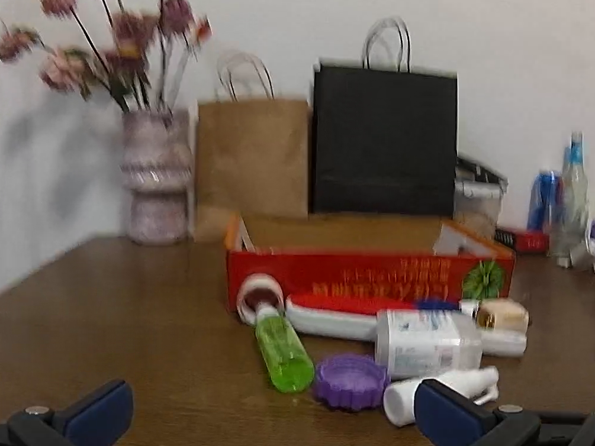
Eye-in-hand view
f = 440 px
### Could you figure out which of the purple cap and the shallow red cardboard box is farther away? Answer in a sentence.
It's the shallow red cardboard box.

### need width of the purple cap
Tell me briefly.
Just about 5.0 cm.

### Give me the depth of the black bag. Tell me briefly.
Close to 71.9 cm.

